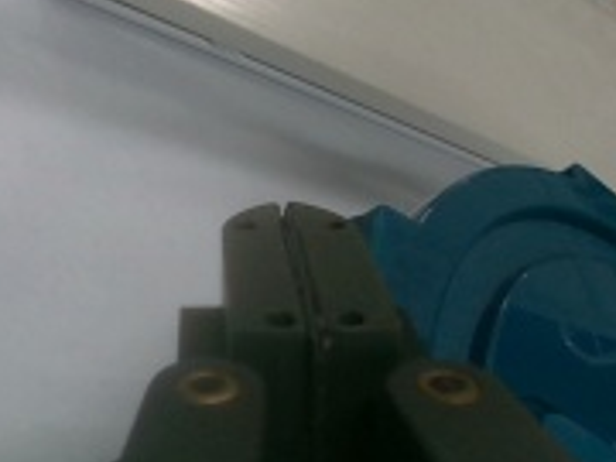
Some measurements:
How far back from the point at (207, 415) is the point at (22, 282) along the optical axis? By about 8.6 cm.
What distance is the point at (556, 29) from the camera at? It's 34.8 cm away.
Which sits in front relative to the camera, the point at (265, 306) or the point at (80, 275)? The closer one is the point at (265, 306).
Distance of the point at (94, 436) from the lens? Roughly 14.9 cm from the viewpoint.
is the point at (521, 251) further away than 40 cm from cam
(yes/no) no
